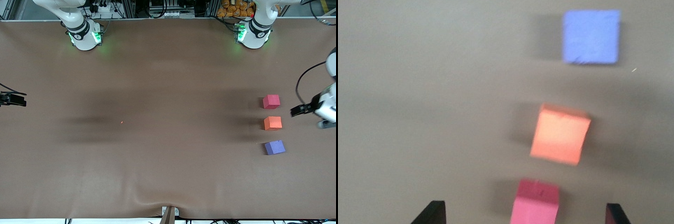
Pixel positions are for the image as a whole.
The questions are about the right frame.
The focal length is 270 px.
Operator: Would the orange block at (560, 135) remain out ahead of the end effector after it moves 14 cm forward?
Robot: Yes
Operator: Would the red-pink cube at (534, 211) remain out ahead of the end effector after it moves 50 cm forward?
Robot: No
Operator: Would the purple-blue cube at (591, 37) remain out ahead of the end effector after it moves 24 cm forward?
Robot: No
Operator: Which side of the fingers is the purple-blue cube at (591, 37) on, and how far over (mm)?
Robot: Right 67 mm
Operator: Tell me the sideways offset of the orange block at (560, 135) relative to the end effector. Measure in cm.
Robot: Right 3.2 cm
